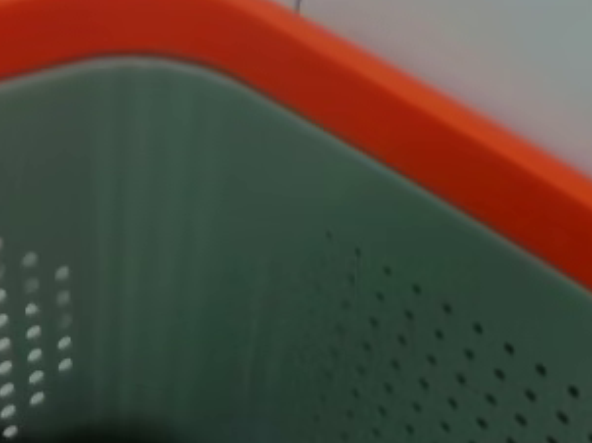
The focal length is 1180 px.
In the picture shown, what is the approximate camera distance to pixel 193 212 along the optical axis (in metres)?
0.349

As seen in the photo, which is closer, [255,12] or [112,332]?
[255,12]

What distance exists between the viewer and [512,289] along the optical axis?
29.6 centimetres

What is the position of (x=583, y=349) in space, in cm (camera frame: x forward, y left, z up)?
(29.0, -7.1, -3.2)

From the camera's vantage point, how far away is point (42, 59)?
315mm

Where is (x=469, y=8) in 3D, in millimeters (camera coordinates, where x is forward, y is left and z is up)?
(293, -43, 53)

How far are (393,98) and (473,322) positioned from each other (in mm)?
63

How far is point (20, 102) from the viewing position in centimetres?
31.6

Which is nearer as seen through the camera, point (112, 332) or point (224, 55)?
point (224, 55)

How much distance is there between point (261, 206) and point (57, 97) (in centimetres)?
6.3

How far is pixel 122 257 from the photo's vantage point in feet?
1.203

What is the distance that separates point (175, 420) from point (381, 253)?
4.95 inches

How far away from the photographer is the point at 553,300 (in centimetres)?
28.9

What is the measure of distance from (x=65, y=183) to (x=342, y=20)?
0.091 meters

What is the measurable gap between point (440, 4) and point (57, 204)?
0.125 meters

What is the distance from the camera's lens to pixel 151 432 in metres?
0.414

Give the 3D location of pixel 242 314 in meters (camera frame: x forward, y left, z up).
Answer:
(0.364, 0.016, -0.029)

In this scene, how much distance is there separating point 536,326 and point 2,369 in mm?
172

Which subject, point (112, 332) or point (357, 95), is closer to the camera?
point (357, 95)

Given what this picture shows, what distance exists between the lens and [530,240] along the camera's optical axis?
0.287 m

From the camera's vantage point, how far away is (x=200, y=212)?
348 millimetres
